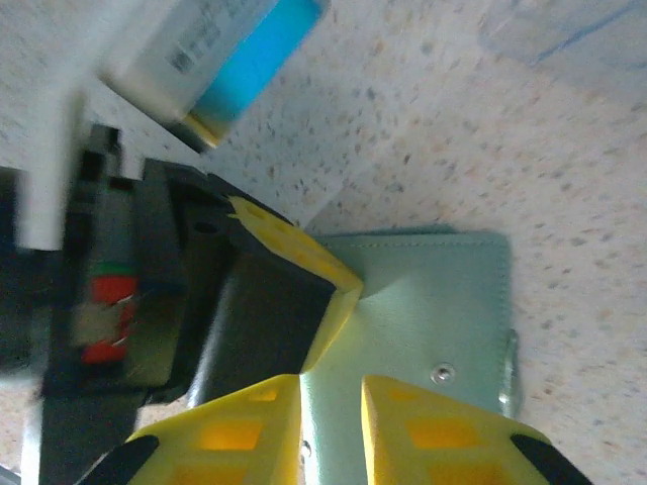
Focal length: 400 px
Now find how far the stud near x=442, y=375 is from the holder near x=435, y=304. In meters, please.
About 0.029 m apart.
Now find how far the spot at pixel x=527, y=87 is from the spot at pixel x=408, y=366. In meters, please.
About 0.116 m apart.
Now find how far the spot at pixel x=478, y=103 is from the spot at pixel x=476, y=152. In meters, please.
About 0.018 m apart.
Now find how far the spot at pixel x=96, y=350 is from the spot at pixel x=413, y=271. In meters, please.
About 0.118 m apart.
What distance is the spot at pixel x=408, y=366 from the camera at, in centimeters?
Its depth is about 16.1 cm.
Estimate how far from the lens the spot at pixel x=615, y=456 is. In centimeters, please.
The camera is 15.6 cm from the spot at pixel x=615, y=456.
